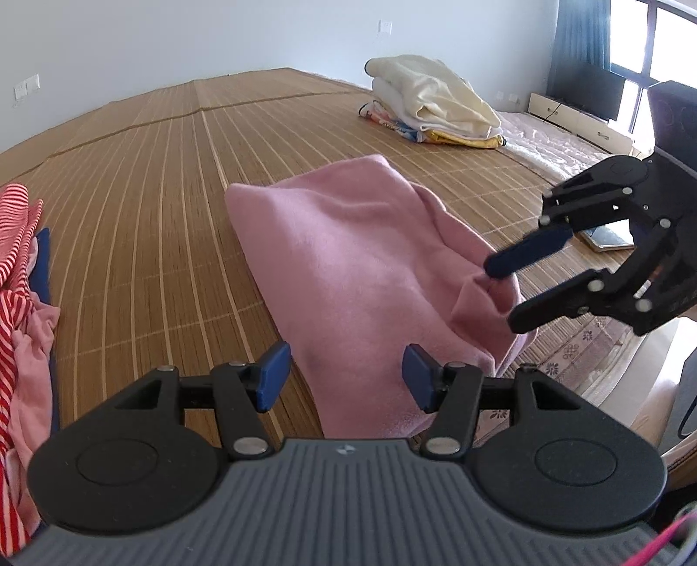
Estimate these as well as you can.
What depth does the camera see pixel (440, 74) at? (in inches) Just the number.
21.0
what depth is pixel (357, 425) at
(in inches) Just the number.
5.6
What's the depth to pixel (541, 342)? (in inches) Just the number.
8.8
